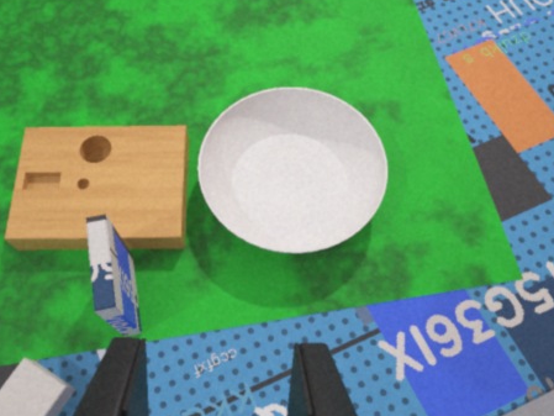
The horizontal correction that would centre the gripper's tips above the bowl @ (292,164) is 14.7 cm.
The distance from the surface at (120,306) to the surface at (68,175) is 11.0 cm.
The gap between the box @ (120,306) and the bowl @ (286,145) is 5.3 cm.
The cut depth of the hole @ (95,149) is 1.5 cm.
